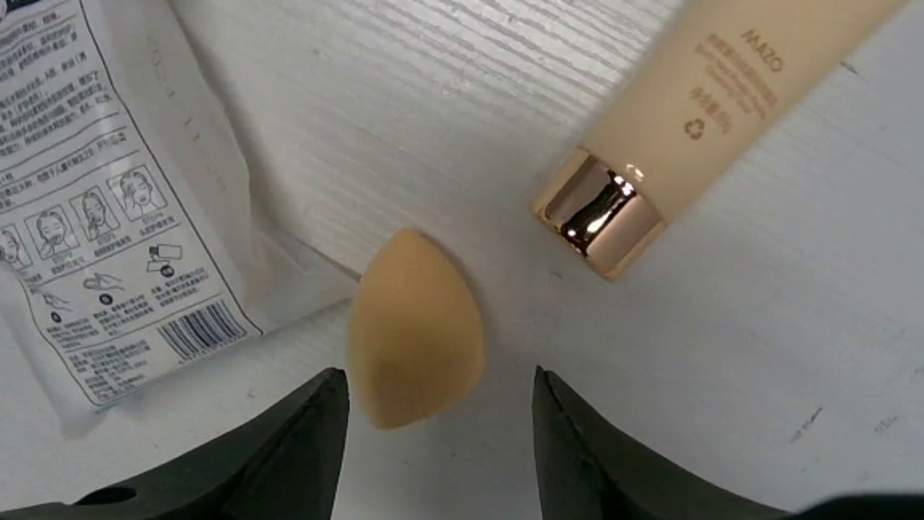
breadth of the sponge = 3.8 cm
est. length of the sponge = 5.5 cm
